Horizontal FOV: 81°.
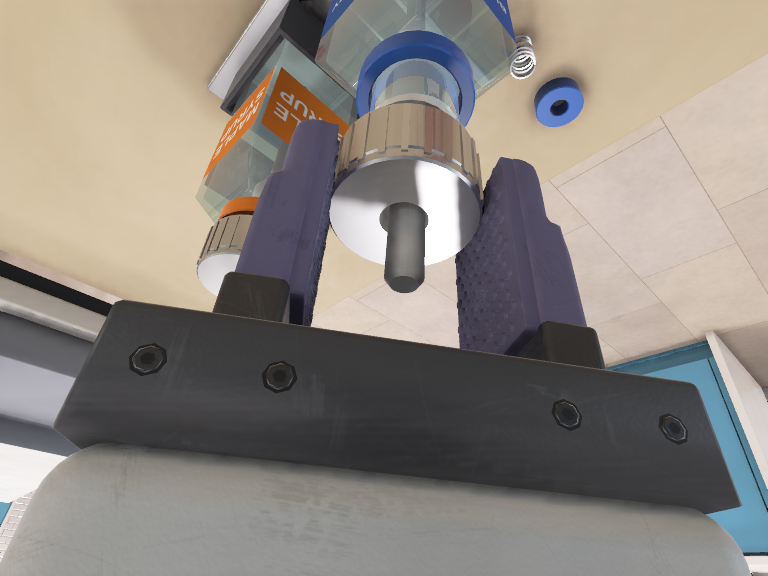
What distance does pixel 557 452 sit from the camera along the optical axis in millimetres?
64

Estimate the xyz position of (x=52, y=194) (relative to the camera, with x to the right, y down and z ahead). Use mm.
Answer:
(-313, -88, 423)

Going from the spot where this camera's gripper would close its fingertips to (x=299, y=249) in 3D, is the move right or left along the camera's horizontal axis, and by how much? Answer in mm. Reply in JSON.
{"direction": "left", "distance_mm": 22}

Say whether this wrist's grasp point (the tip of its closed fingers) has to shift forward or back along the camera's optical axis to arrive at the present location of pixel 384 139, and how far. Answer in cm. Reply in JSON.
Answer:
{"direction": "back", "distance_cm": 1.9}

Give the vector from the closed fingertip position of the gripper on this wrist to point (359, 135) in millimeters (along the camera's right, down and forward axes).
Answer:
(-12, -13, -11)

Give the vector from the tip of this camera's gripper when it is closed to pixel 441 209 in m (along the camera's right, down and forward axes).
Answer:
(0.009, 0.006, -0.010)

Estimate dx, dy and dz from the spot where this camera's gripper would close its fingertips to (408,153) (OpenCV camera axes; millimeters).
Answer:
(0, -5, -22)

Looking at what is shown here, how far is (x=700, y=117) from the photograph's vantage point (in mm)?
1123

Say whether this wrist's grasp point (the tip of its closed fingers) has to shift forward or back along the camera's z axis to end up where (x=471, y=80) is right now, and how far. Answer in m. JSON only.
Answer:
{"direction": "forward", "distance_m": 0.018}

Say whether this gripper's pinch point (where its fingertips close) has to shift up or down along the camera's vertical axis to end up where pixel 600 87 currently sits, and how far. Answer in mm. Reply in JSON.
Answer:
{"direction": "up", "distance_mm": 110}

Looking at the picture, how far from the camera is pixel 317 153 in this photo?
0.334ft

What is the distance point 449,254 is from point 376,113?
44 millimetres

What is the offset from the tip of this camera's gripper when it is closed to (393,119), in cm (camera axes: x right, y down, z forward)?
(-0.4, -1.6, -1.4)

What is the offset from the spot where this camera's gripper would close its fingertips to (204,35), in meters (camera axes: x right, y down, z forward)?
(-0.124, -0.138, 0.165)

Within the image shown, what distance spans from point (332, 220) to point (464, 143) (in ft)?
0.13

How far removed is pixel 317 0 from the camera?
10.48 inches

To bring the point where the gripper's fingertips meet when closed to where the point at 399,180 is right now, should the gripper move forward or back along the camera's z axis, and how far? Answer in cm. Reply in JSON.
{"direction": "back", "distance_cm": 1.7}

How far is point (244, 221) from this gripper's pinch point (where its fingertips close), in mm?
96

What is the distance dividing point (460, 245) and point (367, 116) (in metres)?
0.04

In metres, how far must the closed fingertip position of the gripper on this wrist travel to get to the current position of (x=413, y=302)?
1.76
